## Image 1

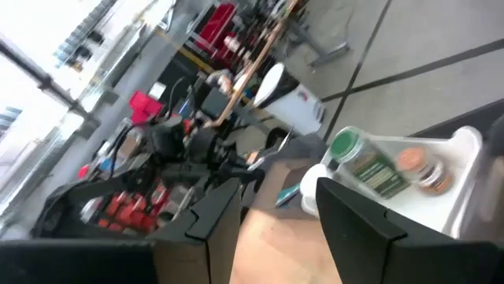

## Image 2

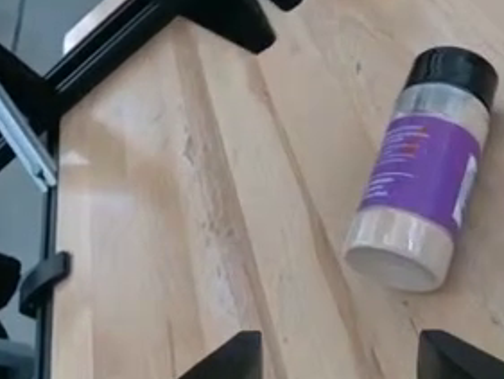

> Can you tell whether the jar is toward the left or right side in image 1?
right
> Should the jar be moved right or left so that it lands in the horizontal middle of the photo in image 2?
left
